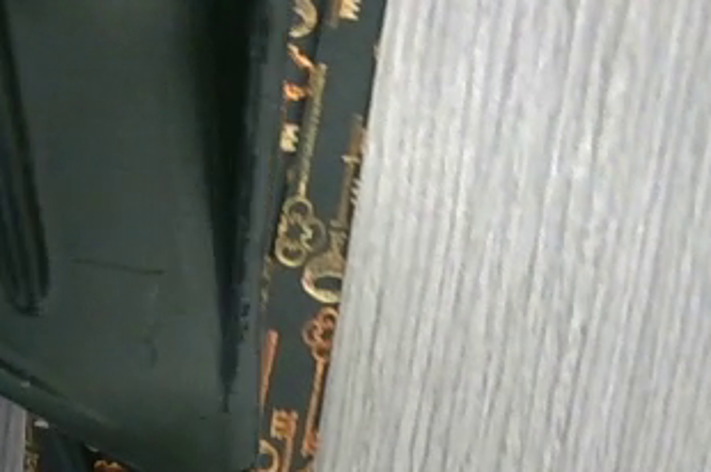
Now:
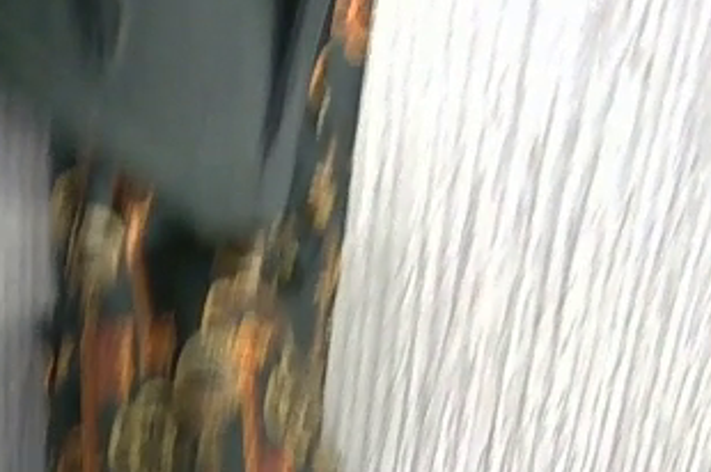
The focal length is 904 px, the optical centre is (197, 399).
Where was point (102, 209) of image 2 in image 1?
moved
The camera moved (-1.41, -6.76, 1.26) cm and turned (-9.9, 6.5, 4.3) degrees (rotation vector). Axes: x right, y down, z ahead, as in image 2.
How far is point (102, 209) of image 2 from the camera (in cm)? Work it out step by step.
Match in image 1: it moved, so can't triangulate
Depth ≈ 12.3 cm
